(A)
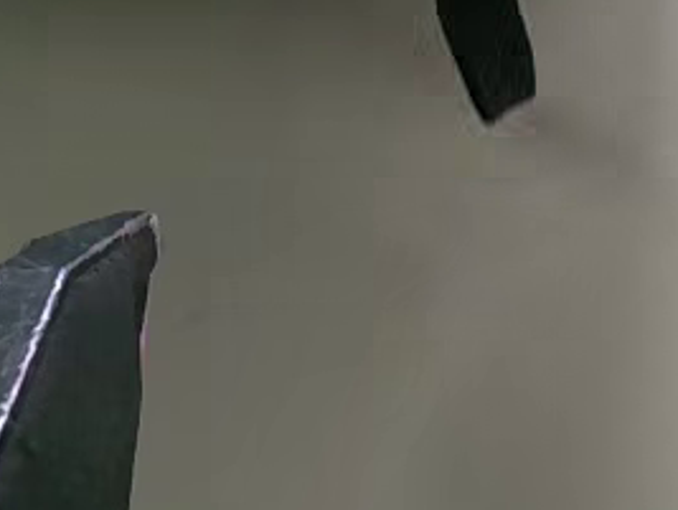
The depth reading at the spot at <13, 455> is 6.4cm.
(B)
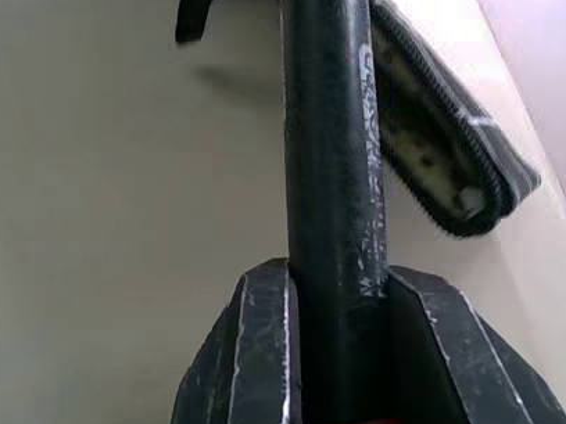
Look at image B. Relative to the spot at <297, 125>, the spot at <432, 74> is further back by 7.5cm.
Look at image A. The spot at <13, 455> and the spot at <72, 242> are 2.5cm apart.
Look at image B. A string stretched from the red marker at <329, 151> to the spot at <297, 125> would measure 0.9cm.
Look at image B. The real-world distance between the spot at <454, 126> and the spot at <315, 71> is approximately 8.9cm.
